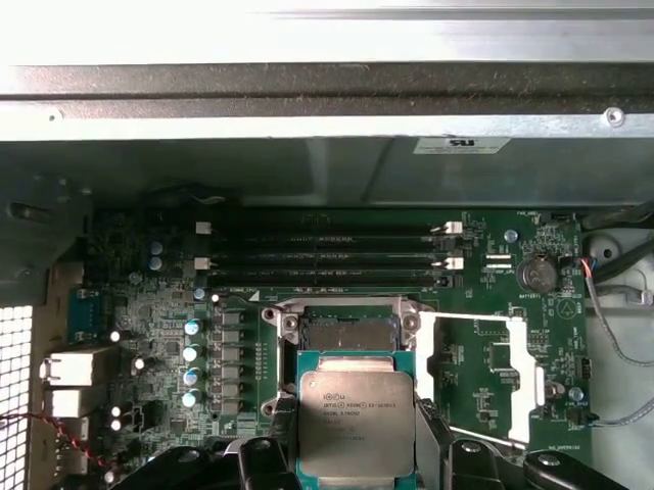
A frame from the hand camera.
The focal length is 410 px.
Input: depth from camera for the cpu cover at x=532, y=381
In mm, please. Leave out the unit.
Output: 186
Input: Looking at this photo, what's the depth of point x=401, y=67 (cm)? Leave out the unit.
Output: 9.7
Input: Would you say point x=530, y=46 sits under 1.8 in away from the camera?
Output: nope
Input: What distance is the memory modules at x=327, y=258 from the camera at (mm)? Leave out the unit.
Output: 241
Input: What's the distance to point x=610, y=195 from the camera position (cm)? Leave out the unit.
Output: 21.7
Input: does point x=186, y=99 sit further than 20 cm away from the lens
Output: nope
